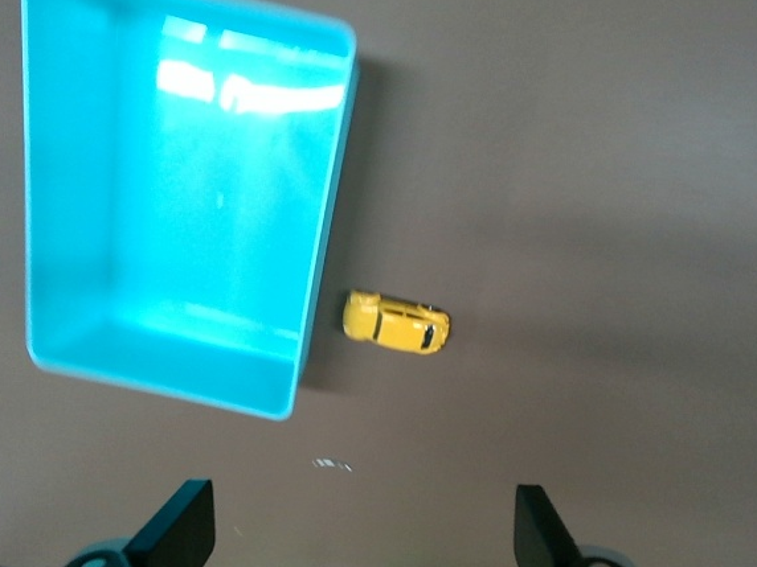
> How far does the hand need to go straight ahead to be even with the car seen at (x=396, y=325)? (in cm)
33.9 centimetres.
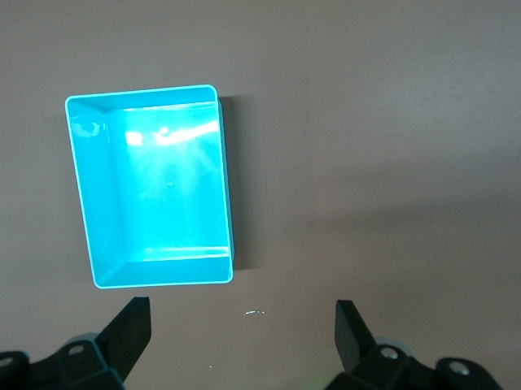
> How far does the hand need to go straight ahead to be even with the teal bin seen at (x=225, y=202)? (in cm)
37.2 centimetres.
